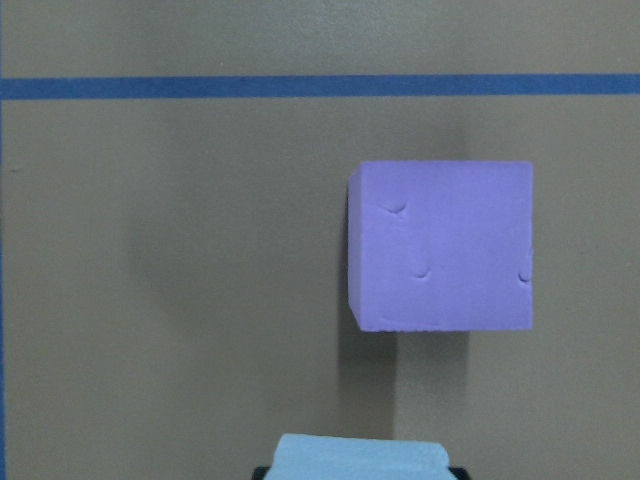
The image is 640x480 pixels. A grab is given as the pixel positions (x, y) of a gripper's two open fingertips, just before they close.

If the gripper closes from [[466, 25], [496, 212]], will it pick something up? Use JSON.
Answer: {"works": false, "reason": "finger_hits_object"}

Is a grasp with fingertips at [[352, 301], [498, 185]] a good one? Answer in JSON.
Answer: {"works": false, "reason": "too_narrow"}

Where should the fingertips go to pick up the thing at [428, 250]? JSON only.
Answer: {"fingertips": [[417, 149], [433, 336]]}

